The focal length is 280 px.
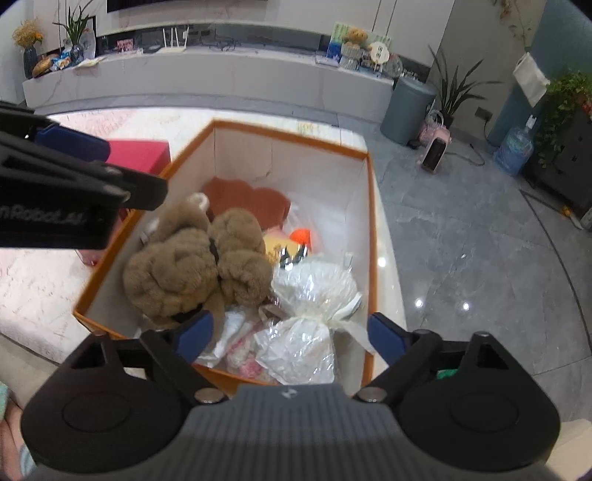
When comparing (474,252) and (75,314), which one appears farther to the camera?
(474,252)

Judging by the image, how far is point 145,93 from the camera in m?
1.549

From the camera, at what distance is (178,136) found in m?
0.485

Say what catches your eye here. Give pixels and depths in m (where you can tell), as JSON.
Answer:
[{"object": "grey bin", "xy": [407, 109], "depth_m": 1.374}, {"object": "brown plush toy", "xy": [196, 259], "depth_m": 0.211}, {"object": "orange-rimmed white box", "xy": [372, 229], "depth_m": 0.255}, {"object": "orange ball", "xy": [302, 235]}]

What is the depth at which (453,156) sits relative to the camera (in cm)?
162.7

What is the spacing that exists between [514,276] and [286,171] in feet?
4.042

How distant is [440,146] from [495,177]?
83.3 cm

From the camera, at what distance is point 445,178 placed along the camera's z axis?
1.397m

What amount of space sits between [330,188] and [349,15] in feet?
5.660

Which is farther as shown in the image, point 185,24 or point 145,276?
point 185,24

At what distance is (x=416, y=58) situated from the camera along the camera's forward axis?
146.5 centimetres

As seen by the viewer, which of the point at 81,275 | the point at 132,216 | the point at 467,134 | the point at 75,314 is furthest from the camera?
the point at 467,134

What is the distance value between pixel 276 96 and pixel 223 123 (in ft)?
4.921

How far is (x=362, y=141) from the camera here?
1.960 ft

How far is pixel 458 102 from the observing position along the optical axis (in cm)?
147.2

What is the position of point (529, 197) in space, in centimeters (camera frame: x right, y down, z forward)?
(185.5, -41.1, 158.9)

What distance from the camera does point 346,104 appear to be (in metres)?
1.598

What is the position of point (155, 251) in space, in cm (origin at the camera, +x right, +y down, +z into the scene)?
(-11.2, 0.2, 20.5)
